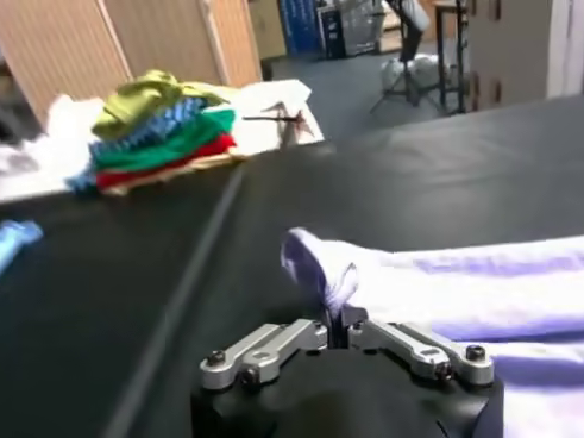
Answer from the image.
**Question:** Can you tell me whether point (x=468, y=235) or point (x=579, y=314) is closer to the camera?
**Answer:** Point (x=579, y=314)

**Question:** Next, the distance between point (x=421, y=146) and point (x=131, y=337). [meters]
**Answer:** 0.394 m

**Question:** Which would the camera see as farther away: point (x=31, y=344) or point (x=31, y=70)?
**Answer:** Point (x=31, y=70)

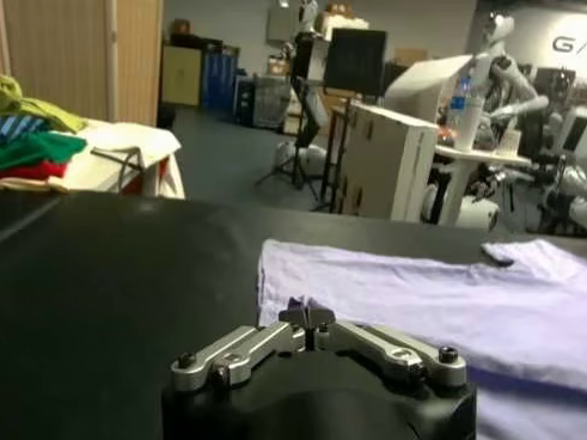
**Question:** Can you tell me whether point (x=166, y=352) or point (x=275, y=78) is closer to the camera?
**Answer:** Point (x=166, y=352)

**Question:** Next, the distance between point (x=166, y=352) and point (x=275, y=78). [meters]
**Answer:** 5.905 m

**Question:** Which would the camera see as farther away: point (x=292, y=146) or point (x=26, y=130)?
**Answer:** Point (x=292, y=146)

